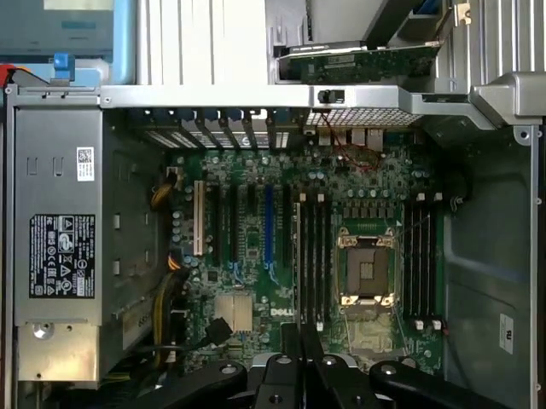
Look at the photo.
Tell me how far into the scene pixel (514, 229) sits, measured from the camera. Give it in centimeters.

28.1

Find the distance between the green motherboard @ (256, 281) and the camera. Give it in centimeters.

39.9

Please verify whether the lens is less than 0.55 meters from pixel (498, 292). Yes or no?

yes

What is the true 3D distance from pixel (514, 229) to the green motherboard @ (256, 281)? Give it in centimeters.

26.2

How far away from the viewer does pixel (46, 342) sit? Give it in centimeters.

25.4

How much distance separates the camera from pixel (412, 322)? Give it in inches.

15.2

